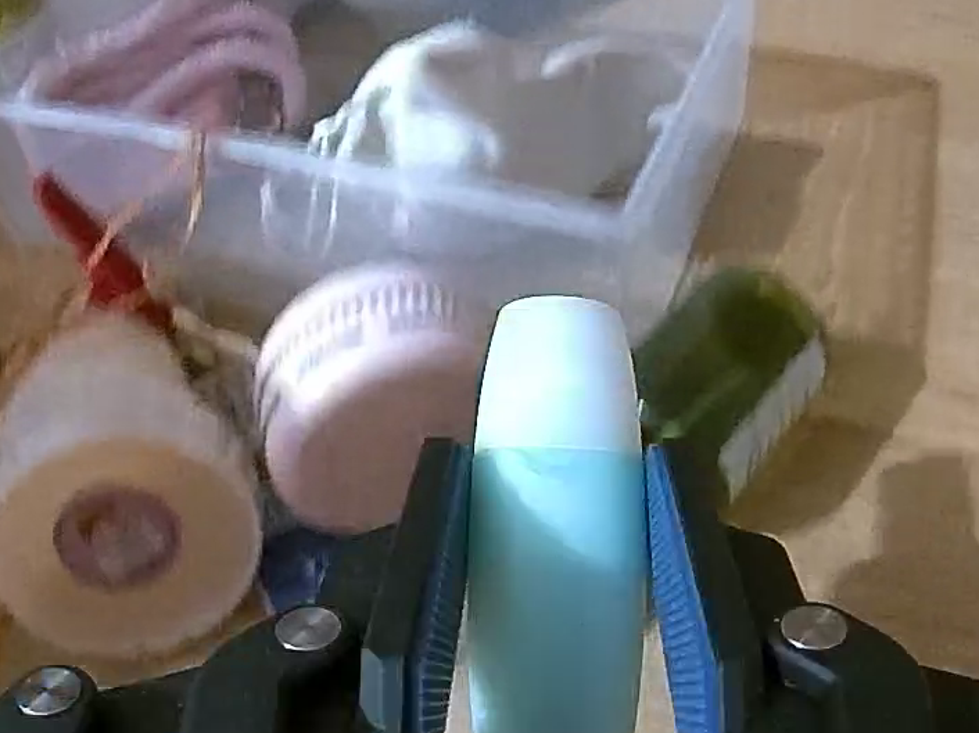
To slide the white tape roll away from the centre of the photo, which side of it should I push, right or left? right
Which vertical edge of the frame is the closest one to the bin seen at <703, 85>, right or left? right
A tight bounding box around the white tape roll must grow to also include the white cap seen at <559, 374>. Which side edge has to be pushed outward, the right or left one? right
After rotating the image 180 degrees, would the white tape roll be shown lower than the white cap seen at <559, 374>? no
